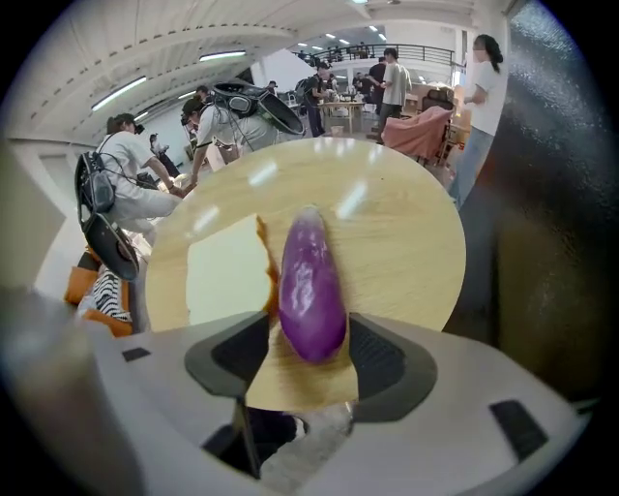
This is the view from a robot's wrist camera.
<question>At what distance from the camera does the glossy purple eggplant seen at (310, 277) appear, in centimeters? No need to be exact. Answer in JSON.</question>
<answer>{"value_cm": 10}</answer>
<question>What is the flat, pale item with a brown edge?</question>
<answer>It is a slice of bread.</answer>
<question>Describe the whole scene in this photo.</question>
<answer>A gripper reaches over a round table holding a slice of bread and an eggplant. Behind it is a large indoor space with bright ceiling lights, where several people are standing or leaning over, some wearing backpack-like gear.</answer>
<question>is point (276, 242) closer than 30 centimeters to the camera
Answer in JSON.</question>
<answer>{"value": true}</answer>
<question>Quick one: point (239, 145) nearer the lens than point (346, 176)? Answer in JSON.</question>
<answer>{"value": false}</answer>
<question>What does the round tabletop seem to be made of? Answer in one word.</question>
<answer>Wood</answer>
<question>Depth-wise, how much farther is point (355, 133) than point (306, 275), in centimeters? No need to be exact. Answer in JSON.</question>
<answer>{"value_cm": 251}</answer>
